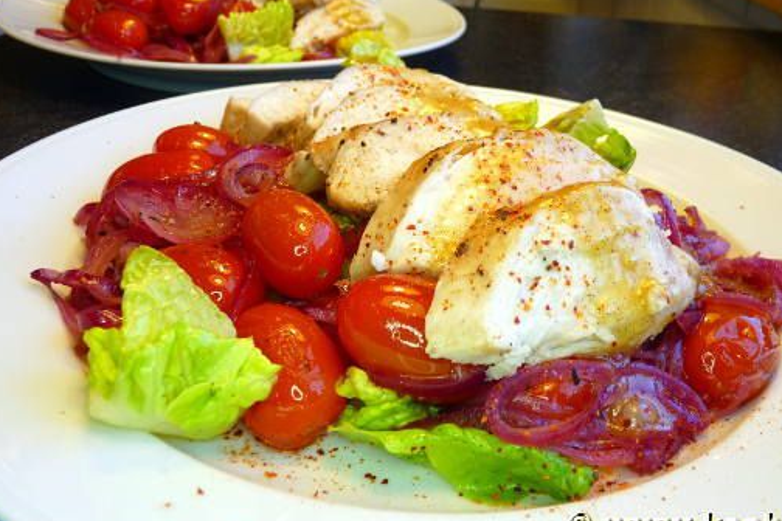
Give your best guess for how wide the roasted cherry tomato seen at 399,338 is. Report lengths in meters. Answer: about 0.024 m
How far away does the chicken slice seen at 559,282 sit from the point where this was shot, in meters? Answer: about 0.284 m
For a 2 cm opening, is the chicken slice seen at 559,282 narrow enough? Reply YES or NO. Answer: NO
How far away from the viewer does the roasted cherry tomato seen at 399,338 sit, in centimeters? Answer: about 28.5 cm
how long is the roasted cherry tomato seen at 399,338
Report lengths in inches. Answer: about 1.4 in
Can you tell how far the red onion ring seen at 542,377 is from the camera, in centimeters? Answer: about 28.3 cm
